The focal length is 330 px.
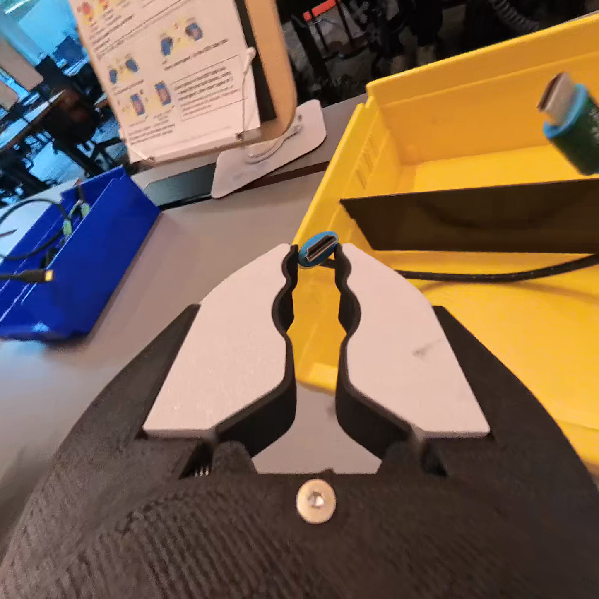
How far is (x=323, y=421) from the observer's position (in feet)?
0.925

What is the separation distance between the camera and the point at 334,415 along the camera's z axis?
0.279 metres

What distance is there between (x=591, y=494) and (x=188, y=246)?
540 mm

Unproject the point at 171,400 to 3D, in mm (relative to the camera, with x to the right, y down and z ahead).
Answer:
(-26, 20, 72)

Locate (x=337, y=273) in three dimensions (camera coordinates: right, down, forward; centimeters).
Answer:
(1.4, -1.1, 11.9)

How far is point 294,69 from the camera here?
73.78 inches

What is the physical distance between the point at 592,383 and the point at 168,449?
0.809ft

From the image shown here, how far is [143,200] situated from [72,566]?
66.5 cm

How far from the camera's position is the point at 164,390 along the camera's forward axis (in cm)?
7.5

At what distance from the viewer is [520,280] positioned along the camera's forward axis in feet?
0.780

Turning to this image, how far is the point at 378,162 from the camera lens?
12.86 inches

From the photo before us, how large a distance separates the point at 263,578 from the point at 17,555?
0.119 feet

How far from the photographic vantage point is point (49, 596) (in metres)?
0.047

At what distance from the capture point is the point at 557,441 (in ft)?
0.206

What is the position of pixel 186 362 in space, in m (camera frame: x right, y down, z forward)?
(-0.026, 0.014, 0.080)

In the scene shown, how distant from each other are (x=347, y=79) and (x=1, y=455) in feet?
7.743

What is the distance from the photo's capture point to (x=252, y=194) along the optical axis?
0.524m

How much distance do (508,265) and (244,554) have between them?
0.927 ft
